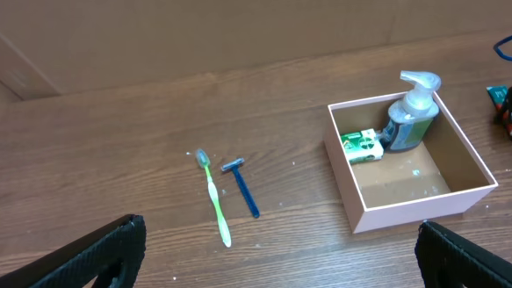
<question>tcp to the blue razor located at (232,165) along the approach axis, how far
Use cm.</question>
<answer>37 centimeters.</answer>
<question>Please report the left/right offset of the blue razor located at (232,165) from the gripper. Use cm.</question>
<answer>9 centimeters left.</answer>
